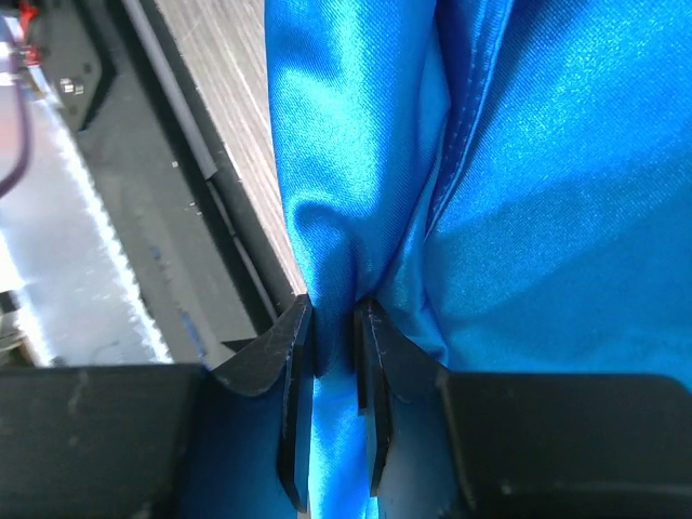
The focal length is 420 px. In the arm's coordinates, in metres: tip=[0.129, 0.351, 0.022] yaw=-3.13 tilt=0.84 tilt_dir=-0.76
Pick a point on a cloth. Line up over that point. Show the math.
Cloth: pixel (483, 156)
Where the gripper would land: (359, 299)
Gap right in the picture ~ 0.044 m
Gap up in the picture ~ 0.054 m
Picture right, in the arm's axes = (cos(yaw), sin(yaw)) = (cos(-3.13), sin(-3.13)) = (-1.000, -0.012)
Picture up, in the arm's axes = (-sin(yaw), cos(yaw)) = (0.012, -1.000)
Move = gap right * picture right + gap up * picture up = 0.044 * (-1.000, -0.012) + 0.054 * (0.012, -1.000) = (-0.043, -0.055) m
New position = tip + move = (0.129, 0.351) + (-0.043, -0.055) = (0.086, 0.296) m
Length of the move = sqrt((-0.043)**2 + (-0.055)**2) = 0.070 m
Lined up already (within 0.02 m)? 0.070 >= 0.02, so no
